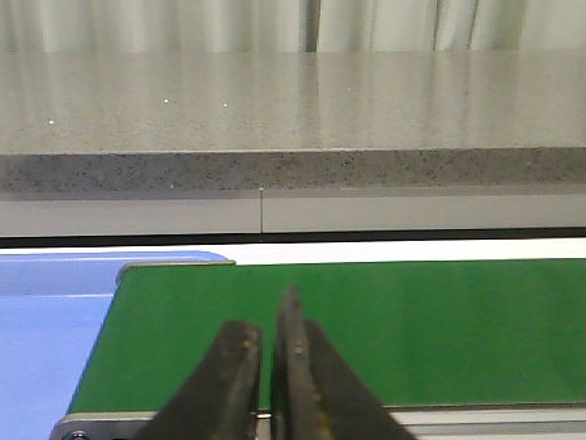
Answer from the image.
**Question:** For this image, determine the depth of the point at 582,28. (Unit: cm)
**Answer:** Approximately 120.4 cm.

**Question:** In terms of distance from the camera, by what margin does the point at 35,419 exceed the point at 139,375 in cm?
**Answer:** Roughly 6.1 cm.

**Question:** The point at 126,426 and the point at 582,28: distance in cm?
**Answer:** Approximately 118.2 cm.

